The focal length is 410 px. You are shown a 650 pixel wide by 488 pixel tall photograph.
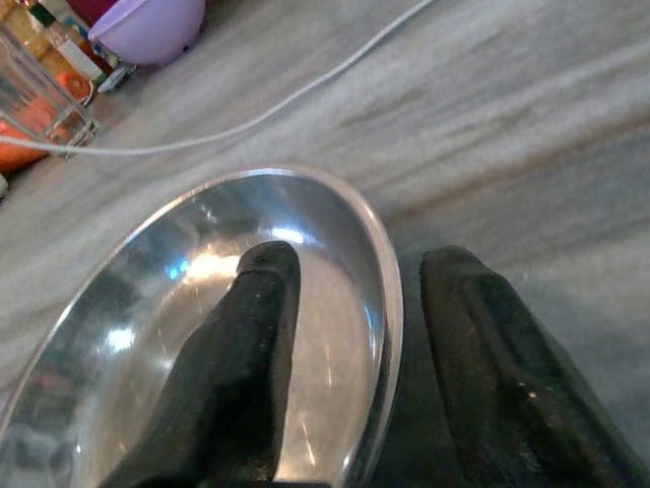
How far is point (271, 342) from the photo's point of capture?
0.217ft

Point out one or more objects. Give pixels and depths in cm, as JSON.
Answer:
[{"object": "bowl", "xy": [133, 334], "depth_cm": 18.9}]

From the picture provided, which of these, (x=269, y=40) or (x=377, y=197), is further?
(x=269, y=40)

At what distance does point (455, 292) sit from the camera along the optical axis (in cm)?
8.1

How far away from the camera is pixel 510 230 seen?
119 mm

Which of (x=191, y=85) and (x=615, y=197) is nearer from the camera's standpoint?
(x=615, y=197)

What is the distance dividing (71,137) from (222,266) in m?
0.341

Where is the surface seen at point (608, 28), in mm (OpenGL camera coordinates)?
(100, 73, -146)

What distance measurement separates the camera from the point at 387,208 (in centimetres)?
14.7

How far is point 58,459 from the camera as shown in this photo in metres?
0.161

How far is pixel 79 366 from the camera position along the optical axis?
0.180 m

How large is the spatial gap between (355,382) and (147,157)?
0.248 m

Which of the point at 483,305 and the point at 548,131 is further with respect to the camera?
the point at 548,131

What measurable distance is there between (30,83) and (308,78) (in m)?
0.316

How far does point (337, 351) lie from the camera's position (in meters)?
0.132

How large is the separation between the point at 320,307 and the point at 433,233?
0.152 feet

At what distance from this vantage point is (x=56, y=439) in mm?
165

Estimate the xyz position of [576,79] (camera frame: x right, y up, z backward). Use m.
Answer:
(0.085, 0.053, -0.139)
